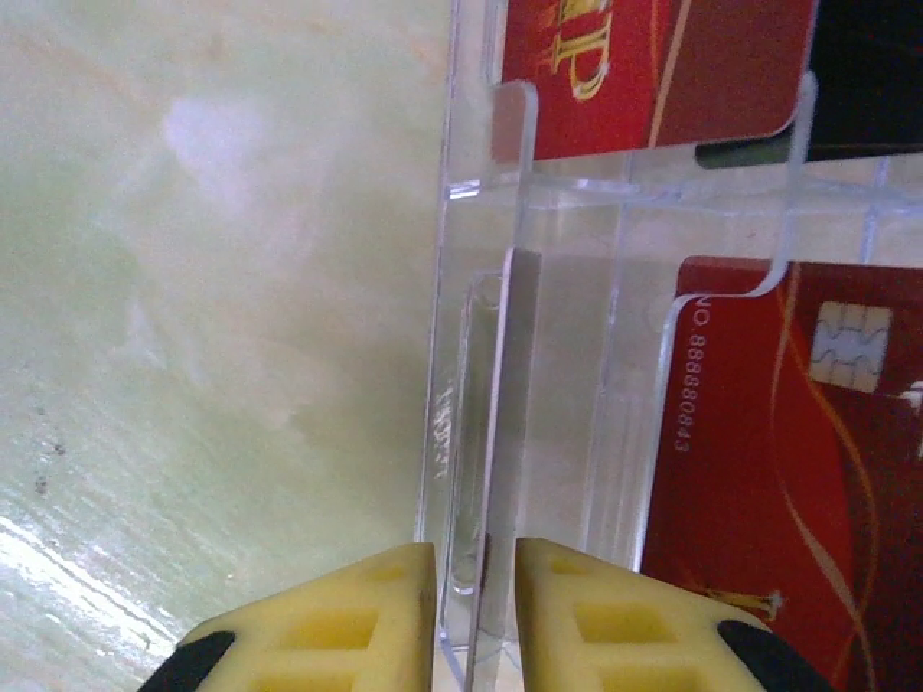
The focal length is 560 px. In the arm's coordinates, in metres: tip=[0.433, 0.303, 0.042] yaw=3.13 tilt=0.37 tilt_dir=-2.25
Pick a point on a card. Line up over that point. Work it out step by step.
Card: at (626, 72)
Where the gripper would land: (446, 503)
Error right in the image ≈ 0.023 m
Error up in the image ≈ 0.077 m
Image right, in the arm's axes = (cos(yaw), sin(yaw)) = (cos(3.13), sin(3.13)) = (-1.000, 0.012)
Image up, in the arm's axes = (-sin(yaw), cos(yaw)) = (-0.012, -1.000)
Move = error right × image right + error up × image up = 0.023 × (-1.000, 0.012) + 0.077 × (-0.012, -1.000) = (-0.024, -0.077) m
Target = tip + move = (0.433, 0.303) + (-0.024, -0.077) = (0.409, 0.226) m
Length of the move = √((-0.024)² + (-0.077)²) = 0.081 m
Already lined up (within 0.02 m)? 0.081 ≥ 0.02, so no
